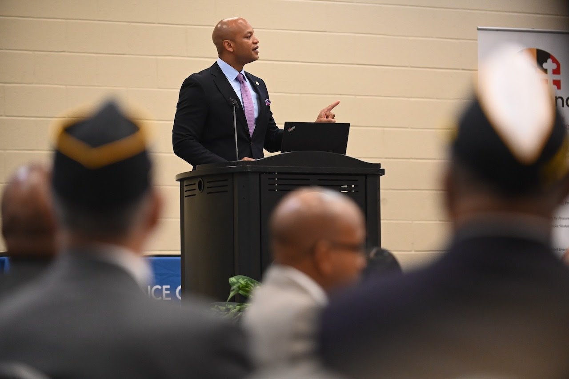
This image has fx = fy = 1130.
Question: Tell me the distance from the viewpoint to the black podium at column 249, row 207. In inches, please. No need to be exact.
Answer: Around 175 in.

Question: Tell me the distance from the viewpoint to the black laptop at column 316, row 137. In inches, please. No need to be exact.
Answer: Around 187 in.

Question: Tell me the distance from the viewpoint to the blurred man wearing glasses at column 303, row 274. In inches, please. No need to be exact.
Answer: Around 115 in.

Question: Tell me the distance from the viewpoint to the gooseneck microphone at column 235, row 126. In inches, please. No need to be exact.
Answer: Around 188 in.

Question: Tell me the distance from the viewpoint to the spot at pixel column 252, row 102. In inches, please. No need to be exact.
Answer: Around 205 in.

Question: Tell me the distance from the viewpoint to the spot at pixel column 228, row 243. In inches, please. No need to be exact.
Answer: Around 176 in.

